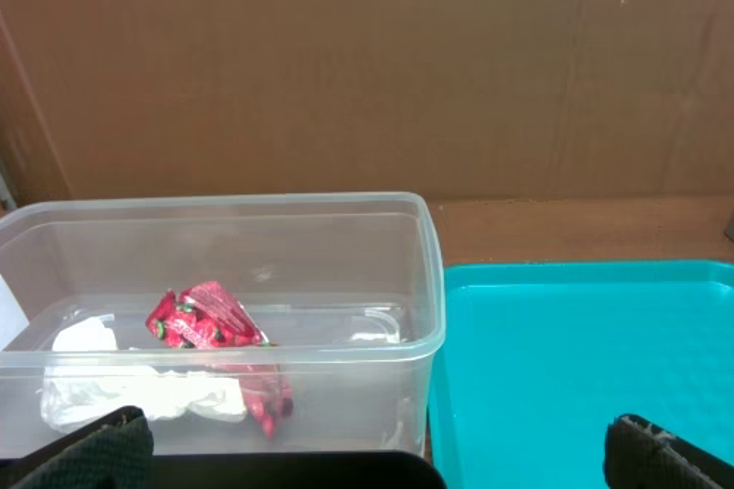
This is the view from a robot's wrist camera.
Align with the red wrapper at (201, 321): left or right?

Left.

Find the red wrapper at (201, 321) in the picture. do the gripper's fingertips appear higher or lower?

Lower.

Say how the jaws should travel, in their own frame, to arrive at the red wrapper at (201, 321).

Left by 12.9 centimetres / down by 11.3 centimetres / forward by 21.5 centimetres.

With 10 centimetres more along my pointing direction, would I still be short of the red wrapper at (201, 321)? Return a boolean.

True

